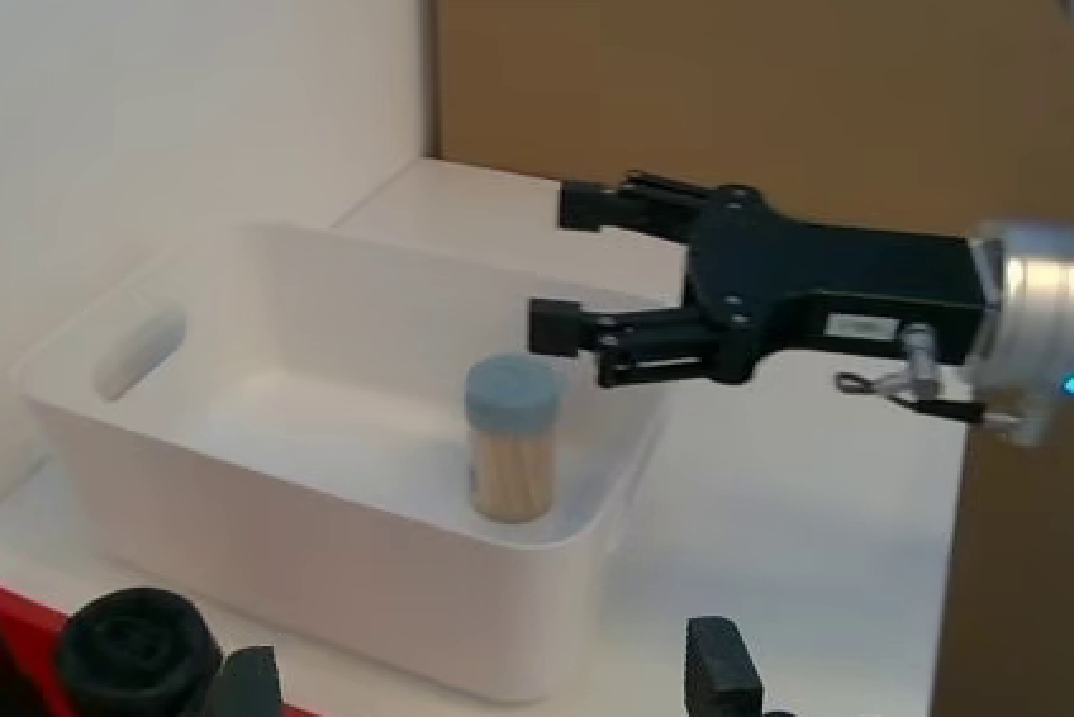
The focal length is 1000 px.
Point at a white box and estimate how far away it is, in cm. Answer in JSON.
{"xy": [315, 502], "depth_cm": 41.1}
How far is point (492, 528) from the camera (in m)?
0.540
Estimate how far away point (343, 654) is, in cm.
47.6
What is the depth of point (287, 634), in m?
0.487
